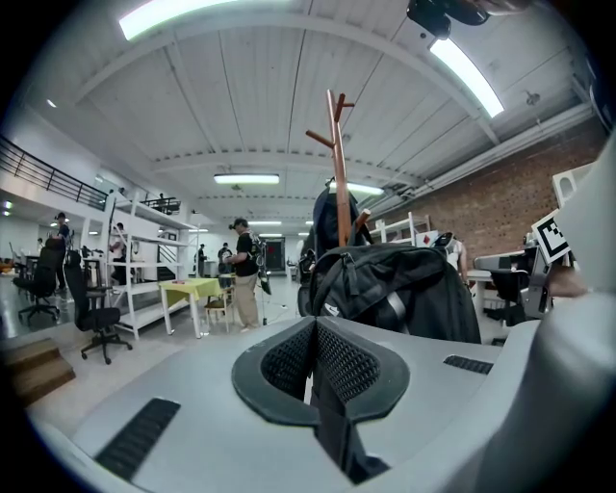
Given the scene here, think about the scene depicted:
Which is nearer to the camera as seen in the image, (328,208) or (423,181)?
(328,208)

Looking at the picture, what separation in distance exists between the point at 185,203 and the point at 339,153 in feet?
15.60

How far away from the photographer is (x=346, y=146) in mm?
2171

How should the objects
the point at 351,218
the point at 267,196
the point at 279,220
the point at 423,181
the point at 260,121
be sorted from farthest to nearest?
1. the point at 279,220
2. the point at 267,196
3. the point at 423,181
4. the point at 260,121
5. the point at 351,218

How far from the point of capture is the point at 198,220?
4707 mm

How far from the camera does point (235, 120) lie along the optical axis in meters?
1.50

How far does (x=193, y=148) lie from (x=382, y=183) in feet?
13.40

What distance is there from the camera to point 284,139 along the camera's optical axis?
198.2 centimetres

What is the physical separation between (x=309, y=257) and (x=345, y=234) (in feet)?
5.03

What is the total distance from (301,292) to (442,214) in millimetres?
3498

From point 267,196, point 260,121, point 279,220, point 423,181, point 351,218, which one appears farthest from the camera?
point 279,220

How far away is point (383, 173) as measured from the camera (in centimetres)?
269.9

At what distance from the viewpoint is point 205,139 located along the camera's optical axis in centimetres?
170.3

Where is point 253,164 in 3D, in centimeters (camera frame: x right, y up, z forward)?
(-97.6, 142.7, 225.3)

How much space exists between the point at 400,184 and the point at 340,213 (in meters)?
3.94

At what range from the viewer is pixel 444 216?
2.57 m

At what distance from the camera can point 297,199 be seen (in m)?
4.47

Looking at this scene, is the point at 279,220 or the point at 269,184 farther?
the point at 279,220

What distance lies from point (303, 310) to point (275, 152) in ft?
8.50

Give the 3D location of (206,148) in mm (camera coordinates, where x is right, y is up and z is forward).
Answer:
(-1773, 1672, 1915)

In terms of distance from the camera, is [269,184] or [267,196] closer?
[269,184]

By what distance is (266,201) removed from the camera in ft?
14.45

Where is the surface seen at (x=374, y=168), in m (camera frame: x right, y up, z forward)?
(1.350, 1.592, 2.660)
